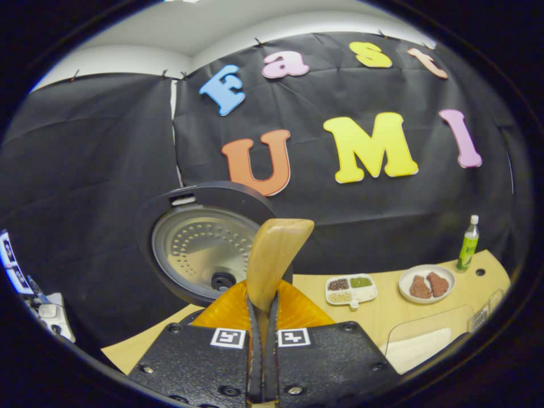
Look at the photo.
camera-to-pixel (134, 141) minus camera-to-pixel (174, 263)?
Around 16 inches.
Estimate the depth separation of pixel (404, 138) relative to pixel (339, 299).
Around 5 inches.
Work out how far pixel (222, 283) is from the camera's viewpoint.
Around 9 inches.
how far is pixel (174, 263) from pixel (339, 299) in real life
Around 18 inches.
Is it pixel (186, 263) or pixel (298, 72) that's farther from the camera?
Pixel (298, 72).
